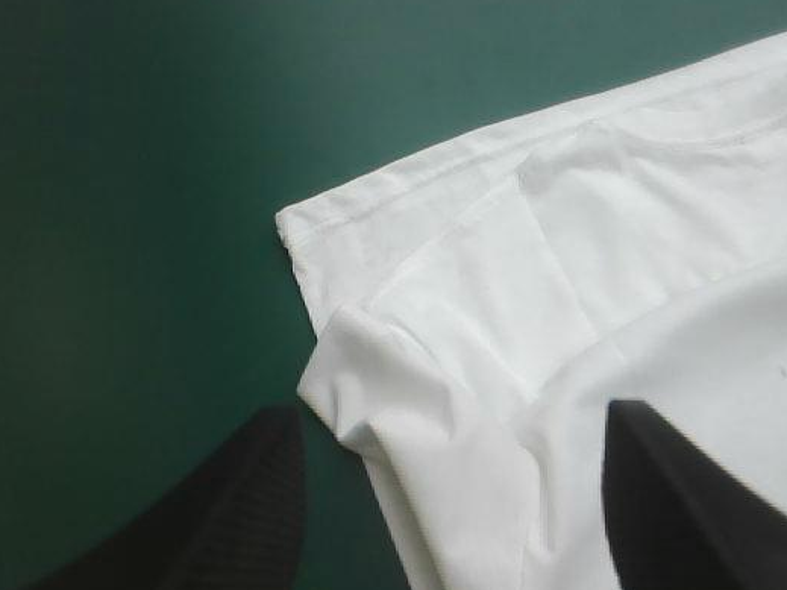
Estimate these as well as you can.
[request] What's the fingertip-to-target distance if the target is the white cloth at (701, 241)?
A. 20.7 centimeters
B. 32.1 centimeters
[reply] B. 32.1 centimeters
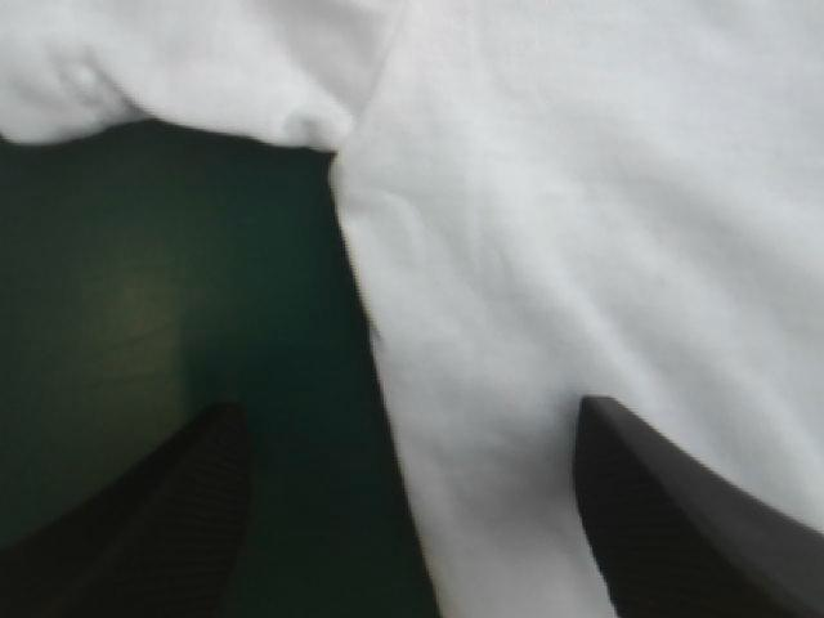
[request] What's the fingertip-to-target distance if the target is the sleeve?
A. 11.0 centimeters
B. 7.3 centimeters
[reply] B. 7.3 centimeters
